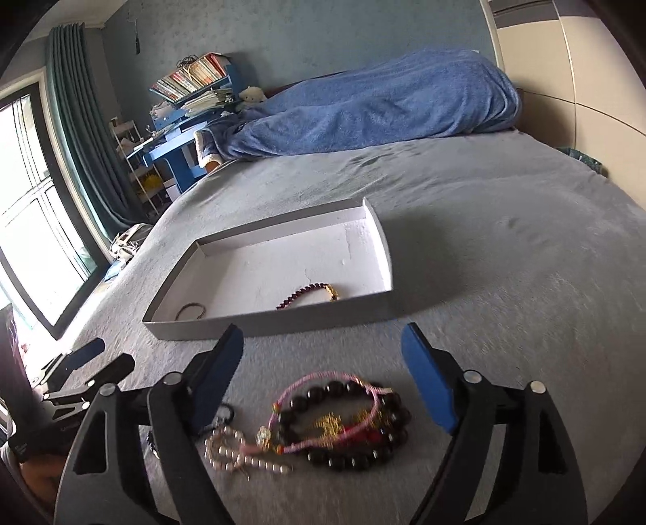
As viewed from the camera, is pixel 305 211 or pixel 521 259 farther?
pixel 305 211

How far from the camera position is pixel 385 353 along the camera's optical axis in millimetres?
190

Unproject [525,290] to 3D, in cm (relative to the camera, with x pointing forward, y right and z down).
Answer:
(18.5, 20.6, 2.6)

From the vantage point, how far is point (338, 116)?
32.37 inches

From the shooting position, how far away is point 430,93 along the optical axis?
0.70 m

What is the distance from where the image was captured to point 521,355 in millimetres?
141

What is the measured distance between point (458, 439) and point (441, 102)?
3.197ft

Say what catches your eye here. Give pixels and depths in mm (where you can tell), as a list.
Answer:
- green curtain (73,141)
- pale bead bracelet (238,450)
- shallow grey tray (283,321): 218 mm
- gold clasp (332,291): 252 mm
- thin wire bangle (191,310)
- blue blanket (372,117): 789 mm

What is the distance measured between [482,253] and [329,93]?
1047 millimetres

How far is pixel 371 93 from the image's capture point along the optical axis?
0.82m

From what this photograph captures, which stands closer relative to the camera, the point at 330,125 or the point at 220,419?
the point at 220,419

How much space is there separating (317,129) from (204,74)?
1.15m

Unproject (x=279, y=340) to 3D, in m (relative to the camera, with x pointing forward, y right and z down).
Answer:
(0.230, -0.039, 0.072)

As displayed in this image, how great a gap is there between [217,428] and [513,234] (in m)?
0.39

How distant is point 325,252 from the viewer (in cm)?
31.9

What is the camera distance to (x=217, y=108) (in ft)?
3.54

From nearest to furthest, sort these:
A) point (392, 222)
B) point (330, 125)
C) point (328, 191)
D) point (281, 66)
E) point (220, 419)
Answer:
point (220, 419) < point (392, 222) < point (328, 191) < point (330, 125) < point (281, 66)

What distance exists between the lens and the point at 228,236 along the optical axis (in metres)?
0.39
